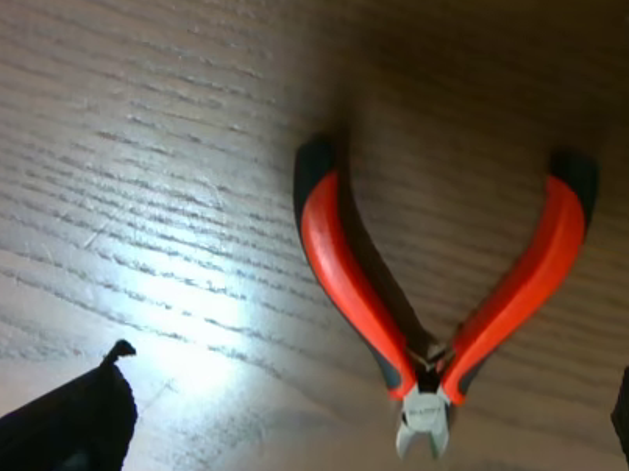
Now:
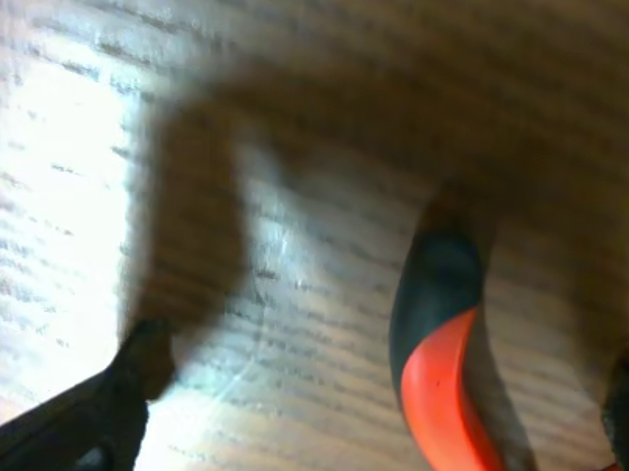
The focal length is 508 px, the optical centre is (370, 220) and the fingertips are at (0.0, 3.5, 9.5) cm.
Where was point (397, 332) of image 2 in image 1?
[295, 202]
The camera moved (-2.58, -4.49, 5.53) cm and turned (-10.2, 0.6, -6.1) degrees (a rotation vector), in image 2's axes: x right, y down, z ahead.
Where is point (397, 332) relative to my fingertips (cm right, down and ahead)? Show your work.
Match in image 1: (295, 202)
Lens distortion: small
Without the rotation = (295, 202) rotated by (10.2, -0.6, 6.1) degrees = (295, 101)
Shift in y = 101 - 332 = -231 px
Pixels from centre = 101 - 220 = -119 px
Depth = (focal length * move down - pixels from centre * move ahead) / shift = (508 * (-4.49) - (-119) * 5.53) / (-231) = (-2280.92 - (-658.07)) / (-231) = -1622.85 / (-231) = 7.0 cm
Right of the camera = (x - centre x) * depth / focal length = (397 - 370) * 7.0 / 508 = 0.4 cm
Down from the camera = (y - centre y) * depth / focal length = (332 - 220) * 7.0 / 508 = 1.5 cm
From the fingertips = (right, down, depth) - fingertips = (0.4, 1.5, 7.0) - (0.0, 3.5, 9.5) = (0.4, -2.0, -2.5) cm
Would the fingertips close on that exact spot? no
